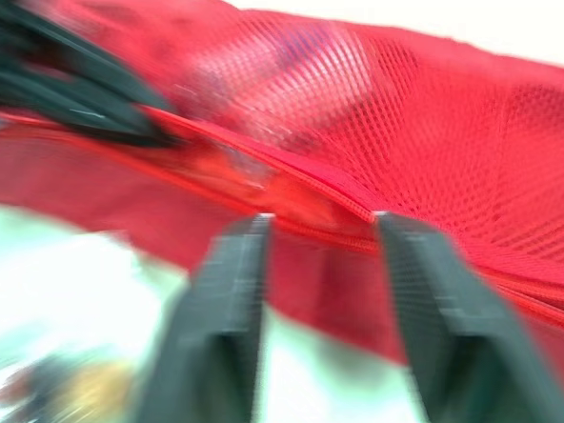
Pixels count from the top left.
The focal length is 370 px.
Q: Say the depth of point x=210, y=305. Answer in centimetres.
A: 6.3 cm or so.
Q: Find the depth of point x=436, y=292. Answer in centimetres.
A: Approximately 6.3 cm.
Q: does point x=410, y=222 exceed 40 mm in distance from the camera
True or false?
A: true
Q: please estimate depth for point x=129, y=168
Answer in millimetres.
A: Around 164 mm.
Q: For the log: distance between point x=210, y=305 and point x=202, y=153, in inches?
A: About 4.1 in, straight-line.
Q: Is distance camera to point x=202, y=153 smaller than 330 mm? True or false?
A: true
